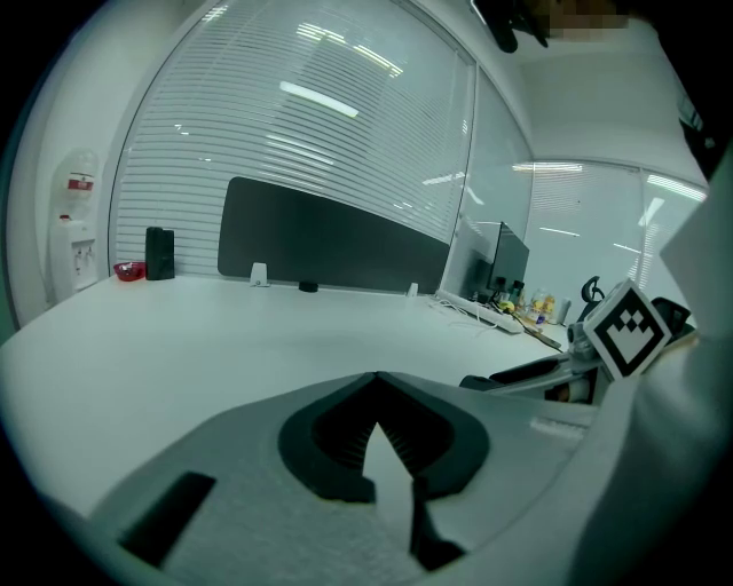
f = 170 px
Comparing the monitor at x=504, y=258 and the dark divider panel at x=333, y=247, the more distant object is the monitor.
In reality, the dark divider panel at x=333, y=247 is 24 centimeters wide.
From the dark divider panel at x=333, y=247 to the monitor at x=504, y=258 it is 89 centimeters.
